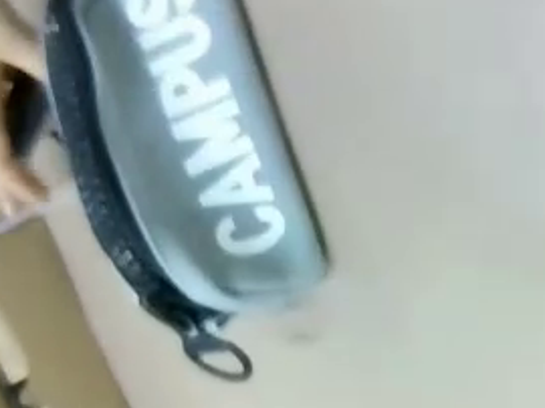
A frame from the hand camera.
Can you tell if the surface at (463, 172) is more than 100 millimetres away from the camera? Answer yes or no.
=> yes
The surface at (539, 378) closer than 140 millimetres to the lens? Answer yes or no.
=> no
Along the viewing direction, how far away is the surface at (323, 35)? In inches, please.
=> approx. 13.8 inches
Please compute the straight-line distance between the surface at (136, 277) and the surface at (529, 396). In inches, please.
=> approx. 7.9 inches
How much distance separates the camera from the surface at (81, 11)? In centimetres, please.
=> approx. 35.3 centimetres
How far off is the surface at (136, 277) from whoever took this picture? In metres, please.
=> approx. 0.355 metres
